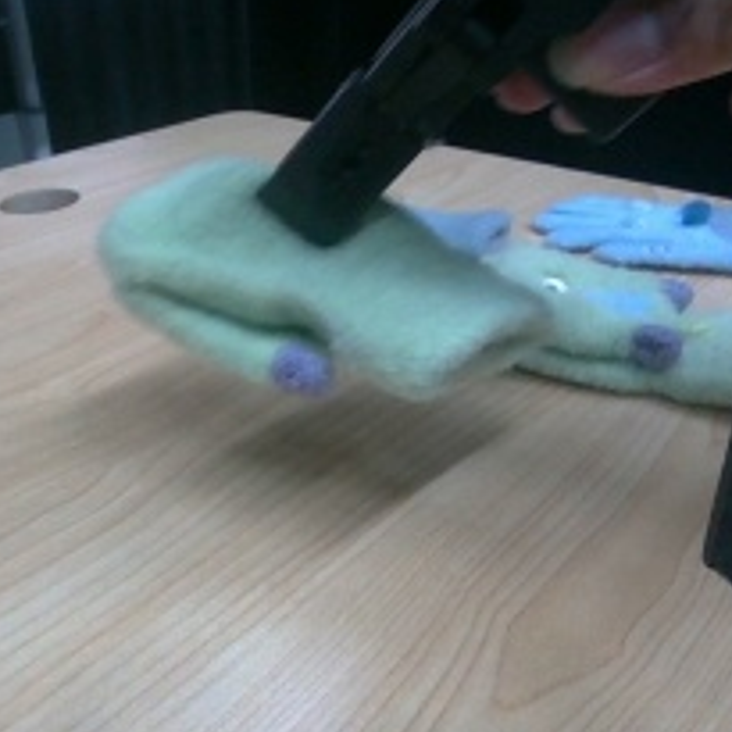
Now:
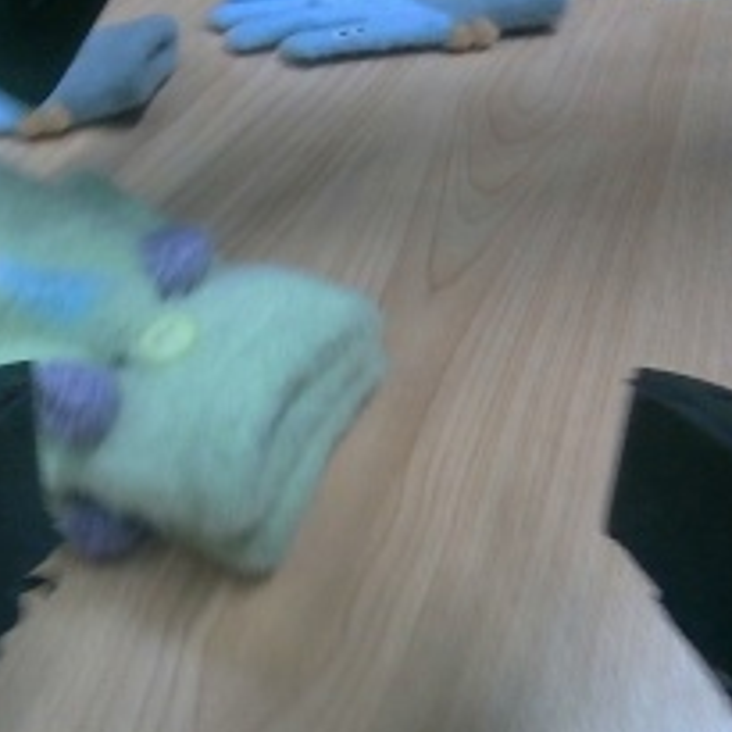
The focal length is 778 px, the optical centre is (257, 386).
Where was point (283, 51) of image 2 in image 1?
[596, 254]
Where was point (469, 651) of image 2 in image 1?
[728, 685]
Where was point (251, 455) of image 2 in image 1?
moved
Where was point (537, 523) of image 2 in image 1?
out of view
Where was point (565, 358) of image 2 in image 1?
out of view
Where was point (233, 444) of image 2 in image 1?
moved
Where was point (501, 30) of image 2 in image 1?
out of view
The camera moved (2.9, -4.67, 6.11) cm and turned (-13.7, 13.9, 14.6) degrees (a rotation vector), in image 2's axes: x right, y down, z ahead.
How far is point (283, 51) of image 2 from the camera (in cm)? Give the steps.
In image 1: (596, 254)
Lens distortion: small
Corrected for the turn = (596, 254) rotated by (13.7, -13.9, -14.6) degrees = (341, 7)
Parallax in x = 341 − 283 = 58 px
Pixels from centre = 341 − 257 = 84 px
Depth = (focal length × move right − pixels from centre × move ahead) / parallax = (778 × 2.9 − 84 × 6.11) / 58 = (2256.2 − 513.24) / 58 = 1742.96 / 58 = 30.1 cm
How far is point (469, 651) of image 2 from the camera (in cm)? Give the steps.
In image 1: (728, 685)
Lens distortion: small
Corrected for the turn = (728, 685) rotated by (13.7, -13.9, -14.6) degrees = (515, 381)
Parallax in y = 381 − 651 = -270 px
Pixels from centre = 381 − 386 = -5 px
Depth = (focal length × move down − pixels from centre × move ahead) / parallax = (778 × (-4.67) − (-5) × 6.11) / (-270) = (-3633.26 − (-30.55)) / (-270) = -3602.71 / (-270) = 13.3 cm
